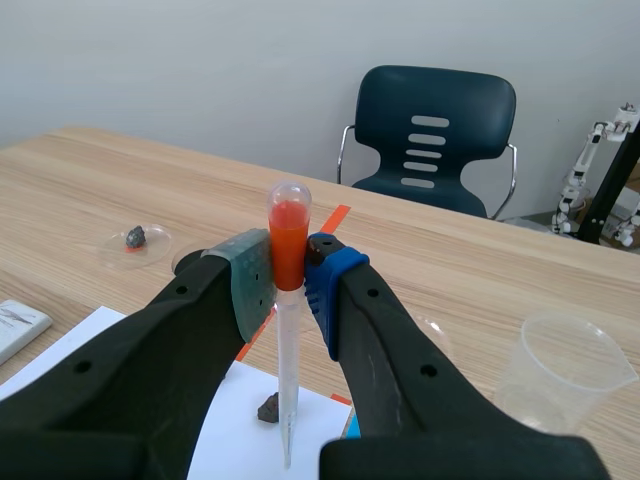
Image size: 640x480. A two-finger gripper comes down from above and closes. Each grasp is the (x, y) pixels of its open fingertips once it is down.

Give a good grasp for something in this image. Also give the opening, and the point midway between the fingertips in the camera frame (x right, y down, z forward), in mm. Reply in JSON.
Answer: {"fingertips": [[114, 247], [158, 235]], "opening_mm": 56, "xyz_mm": [-257, 5, 527]}

